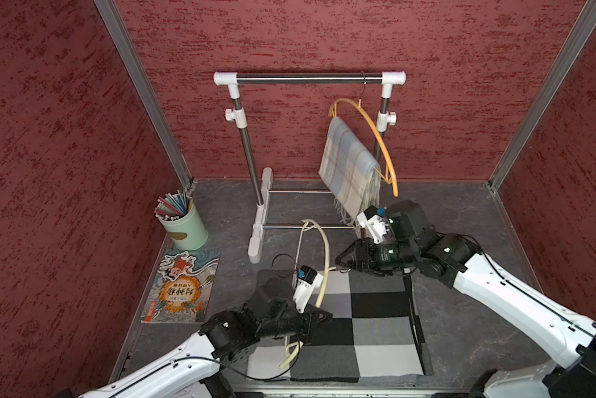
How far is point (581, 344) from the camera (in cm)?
41.7
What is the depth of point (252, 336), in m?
0.579
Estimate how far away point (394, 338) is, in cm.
86.1
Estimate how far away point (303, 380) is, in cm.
80.0
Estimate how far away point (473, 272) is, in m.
0.505
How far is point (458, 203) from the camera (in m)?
1.177
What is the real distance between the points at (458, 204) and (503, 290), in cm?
73.2
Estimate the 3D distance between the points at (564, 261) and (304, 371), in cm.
78.0
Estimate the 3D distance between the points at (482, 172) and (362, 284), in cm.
67.7
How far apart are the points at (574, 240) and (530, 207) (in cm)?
22.1
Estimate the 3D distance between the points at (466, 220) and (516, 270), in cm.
21.8
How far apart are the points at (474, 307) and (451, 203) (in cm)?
39.9
